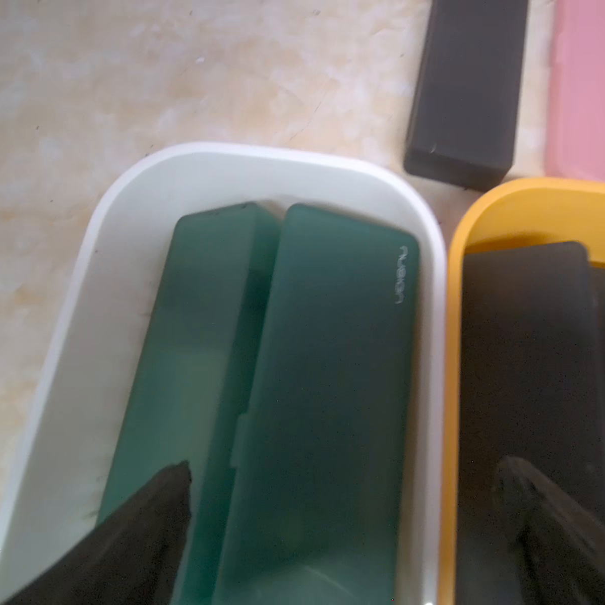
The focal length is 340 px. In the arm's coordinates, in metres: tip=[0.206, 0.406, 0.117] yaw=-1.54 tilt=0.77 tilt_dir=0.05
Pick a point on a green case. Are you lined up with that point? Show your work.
Green case: pixel (318, 448)
Spot straight below the gripper: (353, 469)
Offset right in the picture: about -0.014 m
Offset up in the picture: about 0.007 m
Picture right, in the arm's axes = (cos(yaw), sin(yaw)) = (cos(-1.54), sin(-1.54)) = (0.031, -1.000)
Picture up, in the arm's axes = (-sin(yaw), cos(yaw)) = (1.000, 0.031)
Move = offset right * picture right + offset up * picture up = -0.014 * (0.031, -1.000) + 0.007 * (1.000, 0.031) = (0.007, 0.014) m
Goal = tip + move = (0.206, 0.406) + (0.007, 0.014) = (0.213, 0.420) m
Length of the move = sqrt(0.007^2 + 0.014^2) = 0.016 m
Lined up (within 0.02 m)? 0.016 < 0.02, so yes
